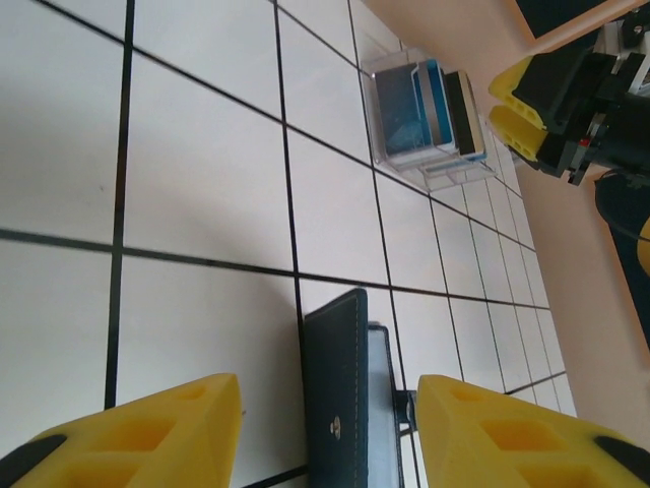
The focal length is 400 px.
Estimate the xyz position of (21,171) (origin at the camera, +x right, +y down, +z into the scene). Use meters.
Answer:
(-0.106, -0.026, 0.140)

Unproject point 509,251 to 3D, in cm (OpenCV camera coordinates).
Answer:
(26.5, 0.7, 57.0)

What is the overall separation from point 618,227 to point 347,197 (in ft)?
2.039

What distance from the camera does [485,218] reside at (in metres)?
0.529

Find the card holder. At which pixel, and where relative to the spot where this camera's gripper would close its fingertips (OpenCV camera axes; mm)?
(338, 398), offset (5, 28, 70)

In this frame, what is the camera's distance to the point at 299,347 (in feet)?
0.715

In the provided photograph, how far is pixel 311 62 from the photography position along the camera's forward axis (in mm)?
303

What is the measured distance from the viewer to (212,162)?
207 mm

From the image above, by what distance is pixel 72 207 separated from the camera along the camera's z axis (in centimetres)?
15.0

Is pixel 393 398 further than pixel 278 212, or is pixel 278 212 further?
pixel 393 398

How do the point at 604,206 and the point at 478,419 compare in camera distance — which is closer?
the point at 478,419

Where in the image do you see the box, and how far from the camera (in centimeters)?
[420, 115], 33.6 centimeters

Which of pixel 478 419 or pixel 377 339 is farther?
pixel 377 339

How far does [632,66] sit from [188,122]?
310mm

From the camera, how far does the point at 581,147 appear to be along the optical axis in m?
0.321

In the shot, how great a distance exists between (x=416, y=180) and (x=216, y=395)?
0.342 meters

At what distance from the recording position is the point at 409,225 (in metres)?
0.356

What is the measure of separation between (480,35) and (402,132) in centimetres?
27.8

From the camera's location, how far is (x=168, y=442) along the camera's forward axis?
62 millimetres
